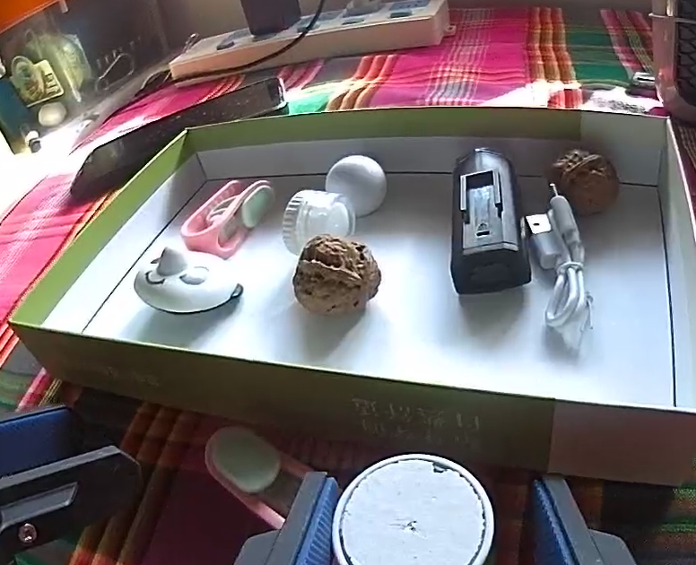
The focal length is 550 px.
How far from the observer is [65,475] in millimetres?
122

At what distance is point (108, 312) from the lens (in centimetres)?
23.8

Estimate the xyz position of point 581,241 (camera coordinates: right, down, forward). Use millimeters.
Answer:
(88, -17, 197)

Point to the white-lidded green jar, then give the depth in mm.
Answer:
(417, 546), 101 mm

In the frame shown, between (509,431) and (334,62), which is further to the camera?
(334,62)

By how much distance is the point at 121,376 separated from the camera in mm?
183

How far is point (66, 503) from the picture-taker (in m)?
0.114

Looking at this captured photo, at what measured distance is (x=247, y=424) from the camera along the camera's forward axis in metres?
0.173

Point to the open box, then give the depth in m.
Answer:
(613, 434), 0.112 m

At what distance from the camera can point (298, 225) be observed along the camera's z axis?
0.210m

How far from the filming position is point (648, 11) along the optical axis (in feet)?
1.400

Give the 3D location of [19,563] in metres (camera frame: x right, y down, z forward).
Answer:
(-0.123, 0.094, 0.154)

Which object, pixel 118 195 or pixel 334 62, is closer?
pixel 118 195

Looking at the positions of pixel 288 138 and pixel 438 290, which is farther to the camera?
pixel 288 138

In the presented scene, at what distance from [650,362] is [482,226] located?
0.239 ft

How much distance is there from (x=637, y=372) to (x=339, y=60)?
35.3 centimetres

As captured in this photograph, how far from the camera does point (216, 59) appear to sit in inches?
18.43

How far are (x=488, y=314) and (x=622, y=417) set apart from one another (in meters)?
0.078

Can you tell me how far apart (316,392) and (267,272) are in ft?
0.319
